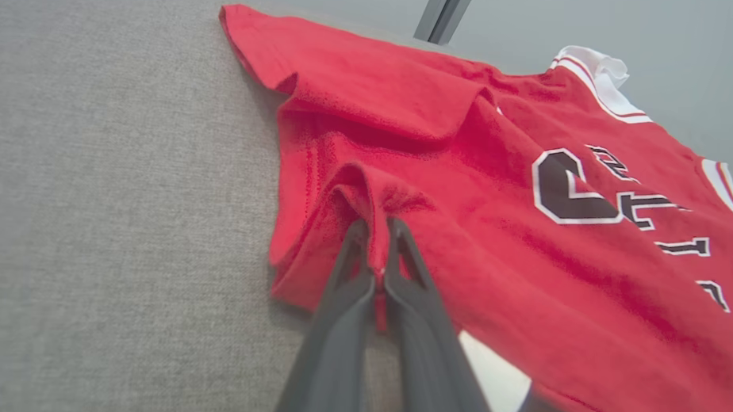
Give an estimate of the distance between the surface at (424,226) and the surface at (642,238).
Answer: 13.4 cm
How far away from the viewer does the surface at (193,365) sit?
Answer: 12.2 cm
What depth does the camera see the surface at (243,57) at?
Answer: 20.9 cm
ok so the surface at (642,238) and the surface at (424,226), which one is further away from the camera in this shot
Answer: The surface at (642,238)
